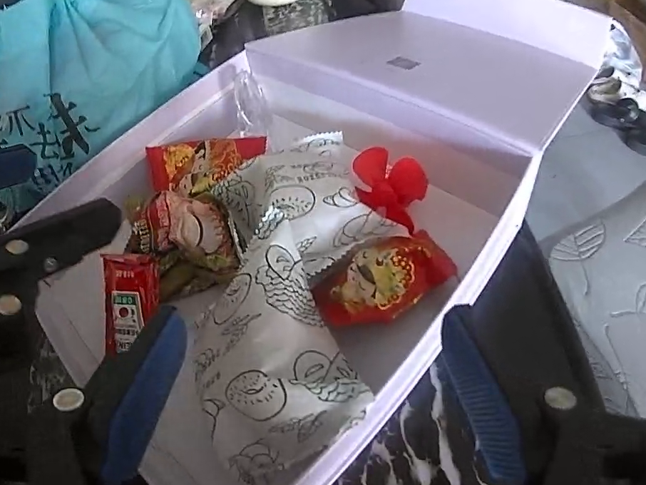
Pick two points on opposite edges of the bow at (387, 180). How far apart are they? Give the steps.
Real size ≈ 4.2 cm
Endpoints: (355, 160), (418, 200)
Size in the image = √((418 - 355)² + (200 - 160)²) = 75 px
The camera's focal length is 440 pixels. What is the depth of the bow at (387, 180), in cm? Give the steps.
Distance from the camera = focal length × real size / size in the image = 440 × 4.2 / 75 = 24.6 cm
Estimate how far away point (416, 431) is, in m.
0.177
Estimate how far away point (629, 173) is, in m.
1.116
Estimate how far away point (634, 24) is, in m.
1.318
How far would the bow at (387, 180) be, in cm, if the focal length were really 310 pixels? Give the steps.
Distance from the camera = focal length × real size / size in the image = 310 × 4.2 / 75 = 17.4 cm
